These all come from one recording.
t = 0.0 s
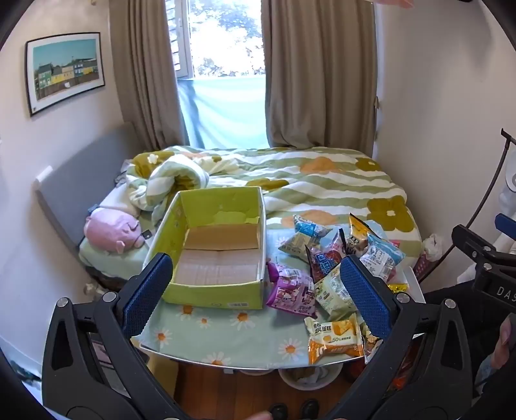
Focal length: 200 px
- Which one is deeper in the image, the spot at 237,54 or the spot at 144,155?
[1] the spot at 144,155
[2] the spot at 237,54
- [2]
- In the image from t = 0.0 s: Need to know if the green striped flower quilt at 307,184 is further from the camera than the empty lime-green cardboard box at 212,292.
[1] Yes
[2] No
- [1]
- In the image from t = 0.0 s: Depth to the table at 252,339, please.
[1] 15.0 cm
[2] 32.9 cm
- [2]
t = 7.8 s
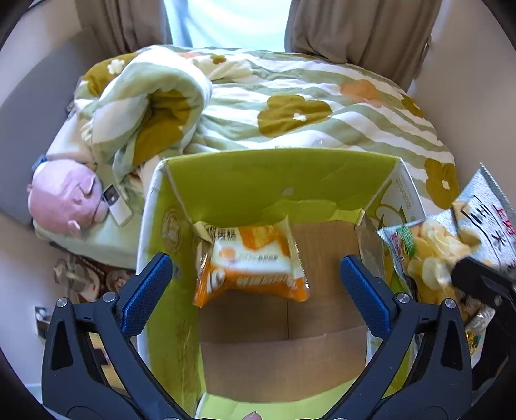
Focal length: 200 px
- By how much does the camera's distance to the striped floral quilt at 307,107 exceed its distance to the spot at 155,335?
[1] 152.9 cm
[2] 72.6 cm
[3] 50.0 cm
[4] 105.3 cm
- [3]
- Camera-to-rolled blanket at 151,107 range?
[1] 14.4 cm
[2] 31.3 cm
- [2]
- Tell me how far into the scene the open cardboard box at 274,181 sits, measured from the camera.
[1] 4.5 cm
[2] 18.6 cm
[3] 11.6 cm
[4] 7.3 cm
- [2]
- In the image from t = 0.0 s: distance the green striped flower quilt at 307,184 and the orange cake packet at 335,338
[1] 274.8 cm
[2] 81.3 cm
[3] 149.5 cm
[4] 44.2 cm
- [2]
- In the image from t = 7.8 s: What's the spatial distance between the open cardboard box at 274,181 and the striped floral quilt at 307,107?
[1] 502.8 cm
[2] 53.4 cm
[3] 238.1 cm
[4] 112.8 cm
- [2]
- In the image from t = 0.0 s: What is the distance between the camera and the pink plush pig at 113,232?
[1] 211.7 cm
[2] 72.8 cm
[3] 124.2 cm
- [2]
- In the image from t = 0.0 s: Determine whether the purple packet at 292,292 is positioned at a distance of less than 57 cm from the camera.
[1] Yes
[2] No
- [1]
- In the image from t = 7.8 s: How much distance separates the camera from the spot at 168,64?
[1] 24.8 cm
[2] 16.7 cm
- [1]
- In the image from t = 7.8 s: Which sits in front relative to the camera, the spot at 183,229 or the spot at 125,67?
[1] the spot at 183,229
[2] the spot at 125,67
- [1]
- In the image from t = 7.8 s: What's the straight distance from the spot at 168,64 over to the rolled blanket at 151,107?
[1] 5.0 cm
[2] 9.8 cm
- [2]
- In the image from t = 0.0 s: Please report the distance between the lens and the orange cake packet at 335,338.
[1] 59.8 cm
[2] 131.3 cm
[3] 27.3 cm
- [3]
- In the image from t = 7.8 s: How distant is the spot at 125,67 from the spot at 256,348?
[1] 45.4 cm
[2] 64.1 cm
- [1]
